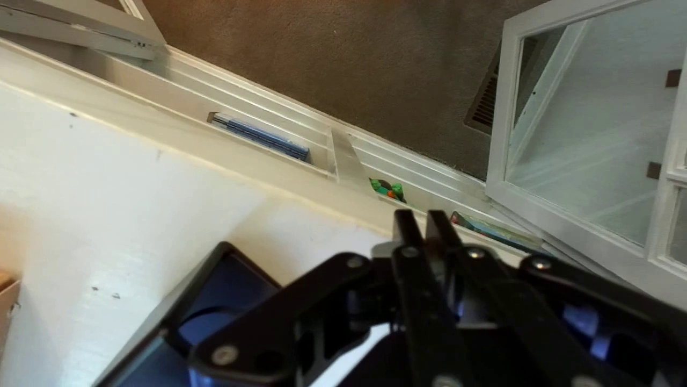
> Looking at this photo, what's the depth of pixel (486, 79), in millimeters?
1196 millimetres
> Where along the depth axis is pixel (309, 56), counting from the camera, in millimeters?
1161 millimetres
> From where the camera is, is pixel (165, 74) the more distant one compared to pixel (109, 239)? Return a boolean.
True
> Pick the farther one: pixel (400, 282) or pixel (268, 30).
Pixel (268, 30)
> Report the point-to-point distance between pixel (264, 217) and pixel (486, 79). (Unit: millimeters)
1183 millimetres
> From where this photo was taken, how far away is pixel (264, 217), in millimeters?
169 millimetres
